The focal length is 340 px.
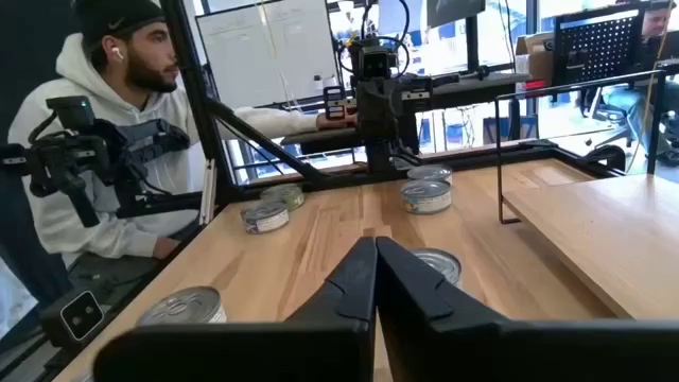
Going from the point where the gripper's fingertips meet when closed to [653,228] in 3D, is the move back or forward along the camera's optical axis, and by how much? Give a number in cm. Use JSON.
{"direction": "forward", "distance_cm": 23.6}

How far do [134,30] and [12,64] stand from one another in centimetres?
131.0

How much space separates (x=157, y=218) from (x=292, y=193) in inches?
14.82

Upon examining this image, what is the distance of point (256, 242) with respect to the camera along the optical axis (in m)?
0.57

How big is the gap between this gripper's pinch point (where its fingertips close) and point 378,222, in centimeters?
46.5

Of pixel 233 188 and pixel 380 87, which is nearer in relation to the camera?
pixel 380 87

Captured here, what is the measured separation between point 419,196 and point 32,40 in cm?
197.7

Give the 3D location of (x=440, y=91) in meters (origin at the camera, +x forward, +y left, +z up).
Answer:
(1.009, -0.278, 0.294)

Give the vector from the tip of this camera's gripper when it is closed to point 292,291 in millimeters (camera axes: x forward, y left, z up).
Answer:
(314, 77, -104)

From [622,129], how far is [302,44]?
2724 millimetres

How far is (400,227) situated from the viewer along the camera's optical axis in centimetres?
53.7

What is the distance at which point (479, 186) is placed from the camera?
0.65 meters

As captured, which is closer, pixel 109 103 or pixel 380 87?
pixel 380 87

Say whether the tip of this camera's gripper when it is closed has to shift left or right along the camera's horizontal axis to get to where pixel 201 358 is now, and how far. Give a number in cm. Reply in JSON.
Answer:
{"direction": "left", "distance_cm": 2.5}

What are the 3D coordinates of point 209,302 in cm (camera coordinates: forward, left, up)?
(37.6, 15.0, -12.2)

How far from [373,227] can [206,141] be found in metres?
0.43

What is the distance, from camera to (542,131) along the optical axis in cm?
314.0

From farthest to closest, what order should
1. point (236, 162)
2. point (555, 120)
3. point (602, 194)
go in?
point (555, 120)
point (236, 162)
point (602, 194)

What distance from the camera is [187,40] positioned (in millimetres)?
686

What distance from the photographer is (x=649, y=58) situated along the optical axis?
6.454 feet

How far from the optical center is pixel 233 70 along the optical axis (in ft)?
9.47

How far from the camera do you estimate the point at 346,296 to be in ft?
0.22

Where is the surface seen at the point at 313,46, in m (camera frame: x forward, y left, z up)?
(2.819, 0.268, 1.197)

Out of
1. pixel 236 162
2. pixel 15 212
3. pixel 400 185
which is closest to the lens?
pixel 400 185

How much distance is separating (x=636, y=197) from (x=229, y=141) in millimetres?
742

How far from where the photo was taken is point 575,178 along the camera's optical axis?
60.0 centimetres
